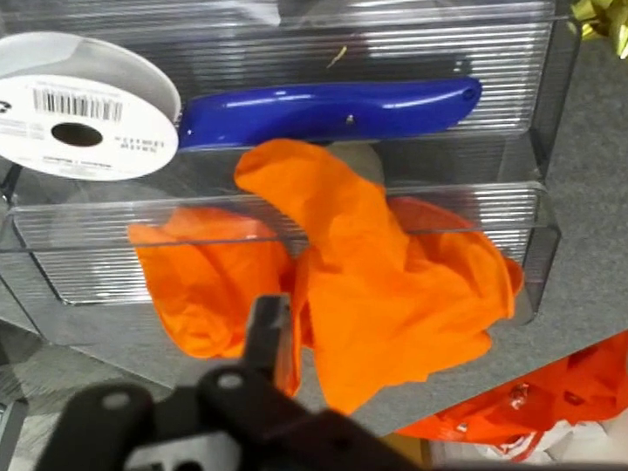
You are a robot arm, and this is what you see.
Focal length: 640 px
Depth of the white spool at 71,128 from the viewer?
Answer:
around 10.5 in
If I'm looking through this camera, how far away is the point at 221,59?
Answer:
around 11.8 in
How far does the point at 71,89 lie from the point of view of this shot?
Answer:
around 9.6 in
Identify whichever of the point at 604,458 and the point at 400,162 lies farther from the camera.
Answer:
the point at 604,458
